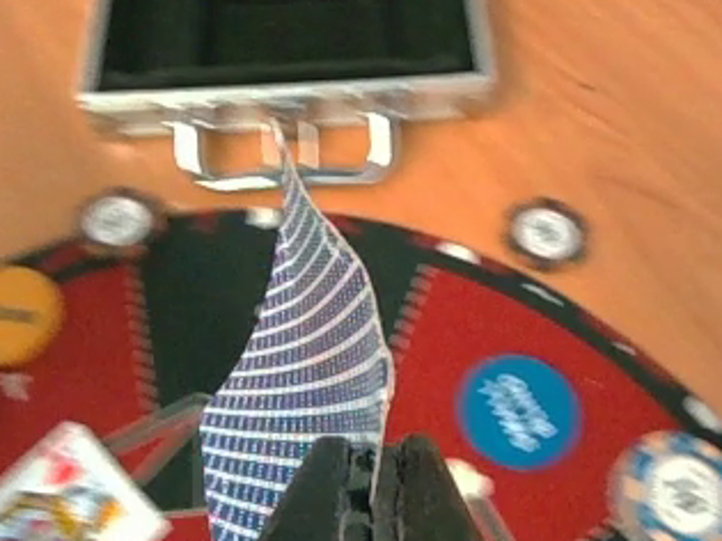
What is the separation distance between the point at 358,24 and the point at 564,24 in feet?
0.385

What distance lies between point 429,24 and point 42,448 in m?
0.286

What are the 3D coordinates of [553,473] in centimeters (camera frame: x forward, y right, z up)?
(37.5, 7.8, -8.1)

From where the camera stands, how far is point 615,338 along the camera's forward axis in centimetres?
40.3

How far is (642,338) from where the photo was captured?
404mm

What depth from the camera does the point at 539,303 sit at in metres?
0.411

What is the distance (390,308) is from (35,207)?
184 millimetres

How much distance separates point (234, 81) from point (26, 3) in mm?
169

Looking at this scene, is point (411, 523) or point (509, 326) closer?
point (411, 523)

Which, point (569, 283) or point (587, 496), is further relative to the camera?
point (569, 283)

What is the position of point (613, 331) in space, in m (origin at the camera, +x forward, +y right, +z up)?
(0.405, 0.113, -0.026)

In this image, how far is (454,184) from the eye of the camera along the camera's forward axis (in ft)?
1.462

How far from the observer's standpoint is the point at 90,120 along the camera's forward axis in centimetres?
44.8

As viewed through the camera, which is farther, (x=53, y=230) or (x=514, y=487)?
(x=53, y=230)

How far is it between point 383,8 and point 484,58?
7.6 centimetres

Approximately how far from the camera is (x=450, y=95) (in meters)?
0.443

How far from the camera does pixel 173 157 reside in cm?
45.8

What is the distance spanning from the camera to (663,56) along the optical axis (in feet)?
1.588

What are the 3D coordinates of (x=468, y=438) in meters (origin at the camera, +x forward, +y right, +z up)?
(0.382, 0.045, -0.069)

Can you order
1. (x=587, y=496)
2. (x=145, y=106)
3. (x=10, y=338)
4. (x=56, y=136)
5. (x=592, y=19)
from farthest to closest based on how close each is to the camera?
(x=592, y=19)
(x=56, y=136)
(x=145, y=106)
(x=10, y=338)
(x=587, y=496)

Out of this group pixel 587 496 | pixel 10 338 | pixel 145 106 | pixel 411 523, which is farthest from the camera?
pixel 145 106

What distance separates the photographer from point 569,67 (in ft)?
1.577

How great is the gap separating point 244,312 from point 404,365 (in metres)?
0.077
